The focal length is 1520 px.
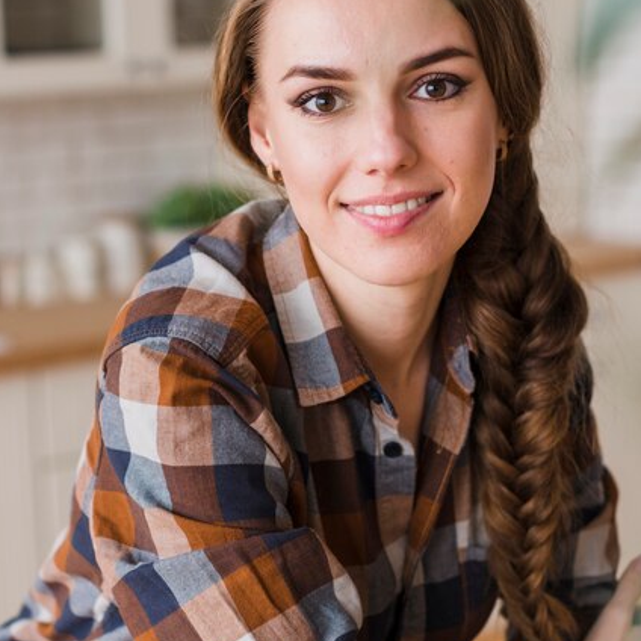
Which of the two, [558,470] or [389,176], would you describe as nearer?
[389,176]

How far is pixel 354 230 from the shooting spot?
1.33 m

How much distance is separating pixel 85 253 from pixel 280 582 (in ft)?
9.10

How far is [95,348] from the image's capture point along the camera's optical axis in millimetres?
3309

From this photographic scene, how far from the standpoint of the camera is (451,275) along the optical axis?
5.24ft

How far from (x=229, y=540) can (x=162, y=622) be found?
90mm

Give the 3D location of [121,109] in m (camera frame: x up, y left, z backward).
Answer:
(0.57, 0.54, -4.16)

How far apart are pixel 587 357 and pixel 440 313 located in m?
0.18

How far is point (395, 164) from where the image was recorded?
1263mm

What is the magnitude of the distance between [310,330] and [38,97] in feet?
8.82

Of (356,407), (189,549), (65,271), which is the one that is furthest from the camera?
(65,271)

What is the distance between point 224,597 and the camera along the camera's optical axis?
122cm

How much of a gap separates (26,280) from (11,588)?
926mm

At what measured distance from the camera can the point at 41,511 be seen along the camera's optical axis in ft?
10.8

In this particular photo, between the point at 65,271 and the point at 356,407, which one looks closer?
the point at 356,407

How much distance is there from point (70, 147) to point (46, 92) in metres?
0.45

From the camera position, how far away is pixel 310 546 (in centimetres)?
125

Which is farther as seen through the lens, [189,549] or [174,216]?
[174,216]

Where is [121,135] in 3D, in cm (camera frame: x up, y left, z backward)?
(51, 54, -417)

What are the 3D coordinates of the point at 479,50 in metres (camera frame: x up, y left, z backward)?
(0.23, -0.14, -1.30)

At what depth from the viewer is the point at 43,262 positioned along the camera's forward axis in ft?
12.8

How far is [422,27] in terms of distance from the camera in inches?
49.0

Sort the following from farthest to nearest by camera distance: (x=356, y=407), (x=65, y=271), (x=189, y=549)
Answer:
1. (x=65, y=271)
2. (x=356, y=407)
3. (x=189, y=549)
